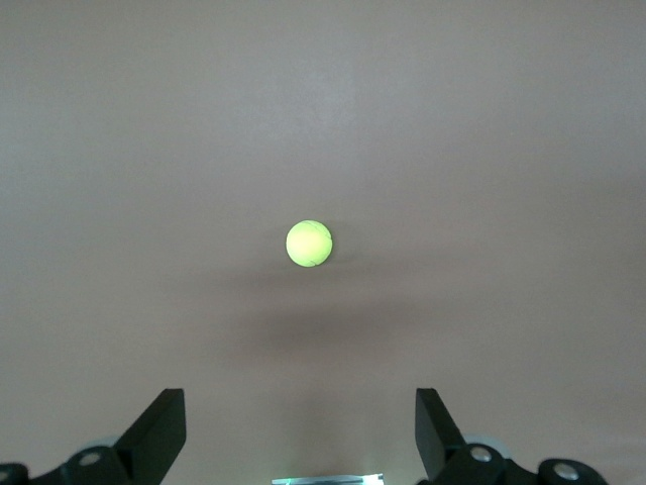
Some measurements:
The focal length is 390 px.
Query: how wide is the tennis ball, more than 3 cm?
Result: yes
